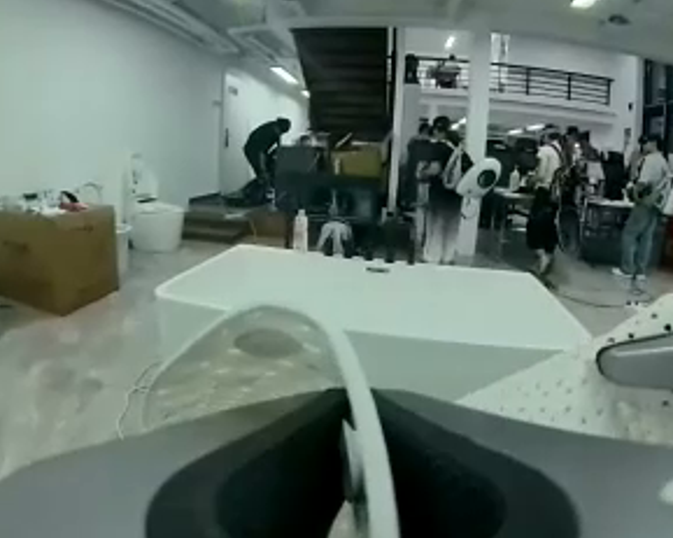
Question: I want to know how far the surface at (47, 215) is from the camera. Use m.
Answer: 1.90

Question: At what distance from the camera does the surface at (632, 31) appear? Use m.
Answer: 2.96

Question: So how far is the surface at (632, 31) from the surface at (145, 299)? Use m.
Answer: 6.03

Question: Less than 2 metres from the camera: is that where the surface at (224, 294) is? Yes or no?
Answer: yes

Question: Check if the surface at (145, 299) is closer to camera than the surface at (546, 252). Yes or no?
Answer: yes

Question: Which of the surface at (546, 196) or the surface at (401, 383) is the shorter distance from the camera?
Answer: surface at (401, 383)

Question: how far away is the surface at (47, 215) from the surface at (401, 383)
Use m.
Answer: 2.32

